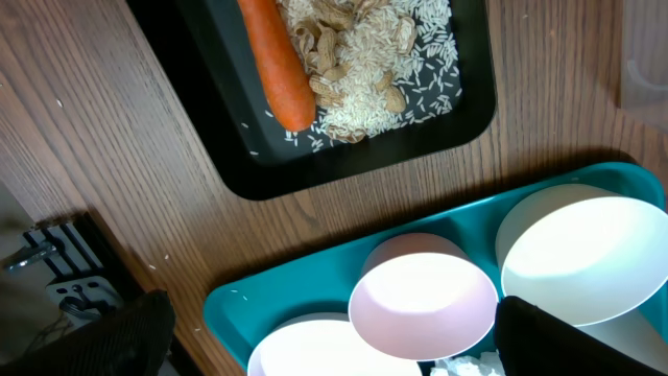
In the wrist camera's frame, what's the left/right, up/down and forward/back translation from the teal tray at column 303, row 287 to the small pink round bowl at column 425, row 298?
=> 4.6 inches right / 0.3 inches down / 0.4 inches back
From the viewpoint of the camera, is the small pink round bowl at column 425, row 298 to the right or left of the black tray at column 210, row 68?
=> right
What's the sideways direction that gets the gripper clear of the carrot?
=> right
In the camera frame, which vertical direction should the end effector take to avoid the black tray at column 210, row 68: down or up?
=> down
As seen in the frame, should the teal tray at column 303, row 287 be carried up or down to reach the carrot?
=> up
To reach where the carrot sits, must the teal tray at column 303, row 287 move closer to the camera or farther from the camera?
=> closer
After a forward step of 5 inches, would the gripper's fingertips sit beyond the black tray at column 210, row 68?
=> no
